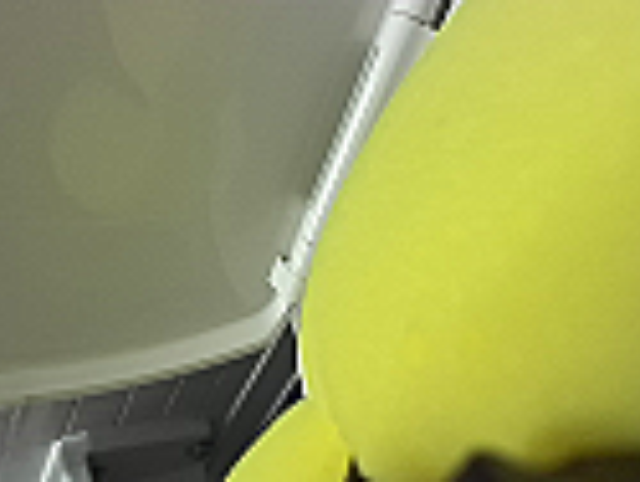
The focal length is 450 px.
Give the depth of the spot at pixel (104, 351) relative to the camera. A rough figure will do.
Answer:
Somewhere near 10 in.
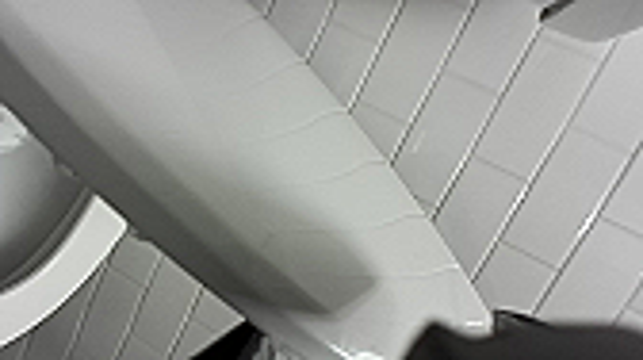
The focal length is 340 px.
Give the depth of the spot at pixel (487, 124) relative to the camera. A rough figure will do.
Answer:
Somewhere near 17 in.
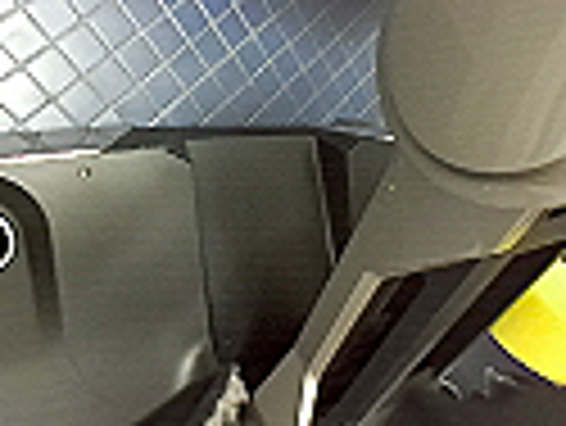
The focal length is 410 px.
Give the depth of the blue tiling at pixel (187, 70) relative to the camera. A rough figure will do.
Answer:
Somewhere near 25 in.
